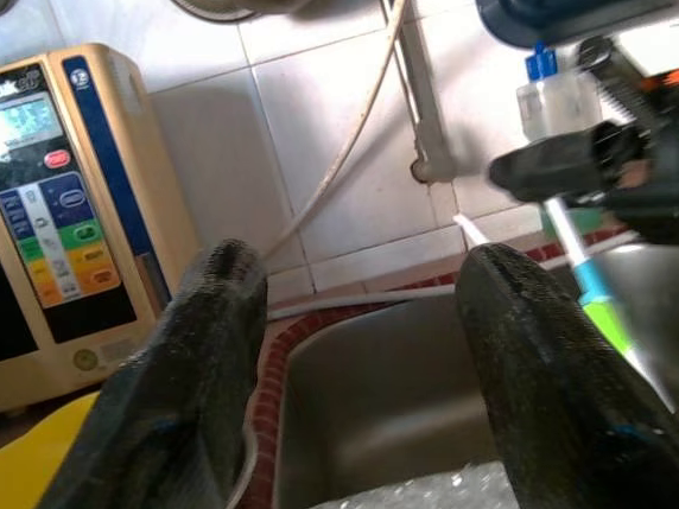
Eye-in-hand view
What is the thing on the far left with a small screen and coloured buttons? A beige electronic device with a control panel
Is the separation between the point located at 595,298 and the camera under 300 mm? Yes
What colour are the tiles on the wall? The wall tiles are white.
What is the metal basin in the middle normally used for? It is a sink, normally used for washing things such as dishes or hands.
